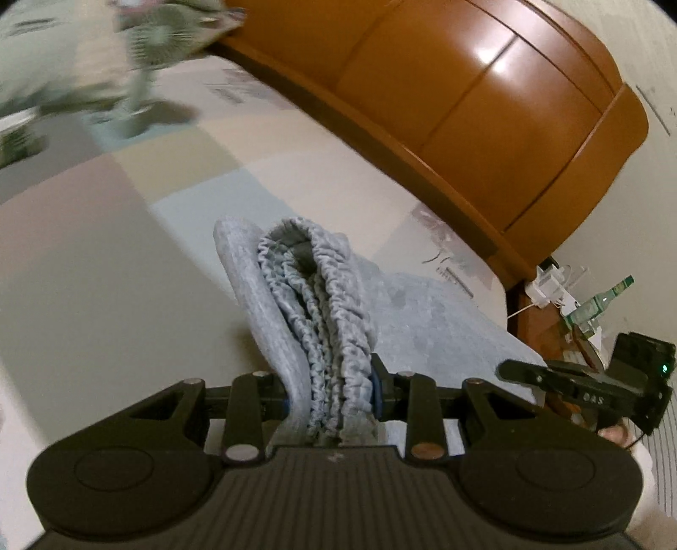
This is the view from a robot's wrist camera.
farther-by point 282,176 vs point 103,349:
10.1 inches
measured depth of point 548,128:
18.7 inches
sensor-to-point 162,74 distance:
19.3 inches
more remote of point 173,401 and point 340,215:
point 340,215
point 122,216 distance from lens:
11.2 inches
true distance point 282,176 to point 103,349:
14.1 inches
